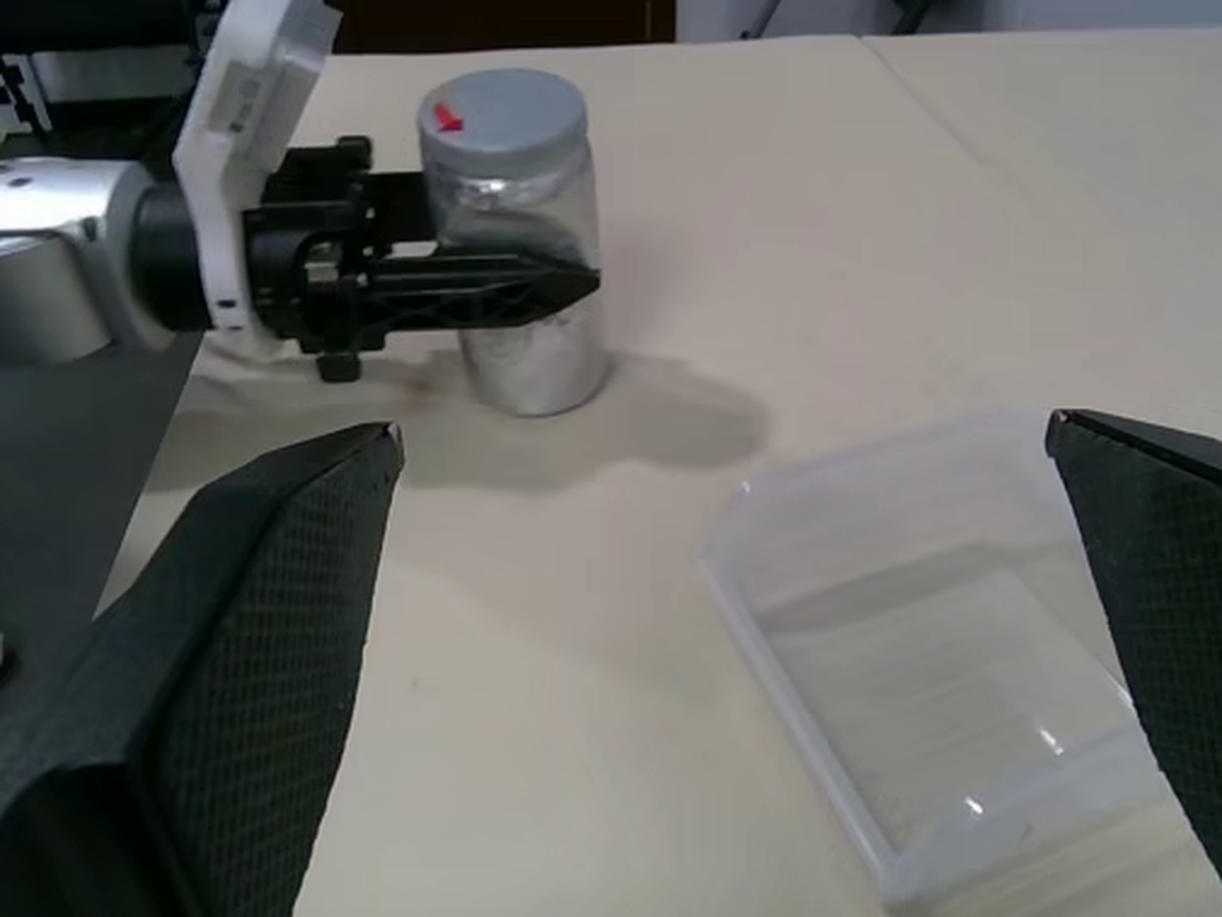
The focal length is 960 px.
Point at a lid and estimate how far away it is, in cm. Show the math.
Pixel: (492, 122)
Edges: (419, 123), (586, 123)
Span in the image = 586 - 419 = 167 px
Real span ≈ 4.9 cm
Distance from the camera = focal length · real span / span in the image = 960 · 4.9 / 167 = 28.2 cm
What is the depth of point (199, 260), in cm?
29.1
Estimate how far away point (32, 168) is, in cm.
29.7
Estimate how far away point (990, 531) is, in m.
0.296
